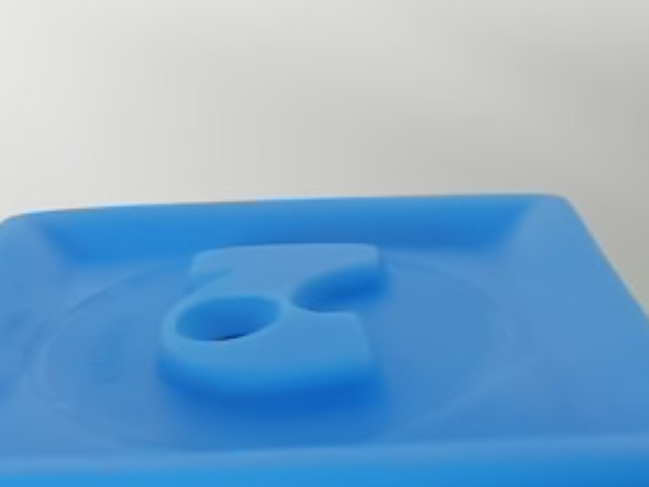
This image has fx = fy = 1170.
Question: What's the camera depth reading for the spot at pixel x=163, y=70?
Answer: 270mm

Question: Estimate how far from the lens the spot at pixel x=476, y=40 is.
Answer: 269mm

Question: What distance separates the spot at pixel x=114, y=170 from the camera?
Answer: 277mm

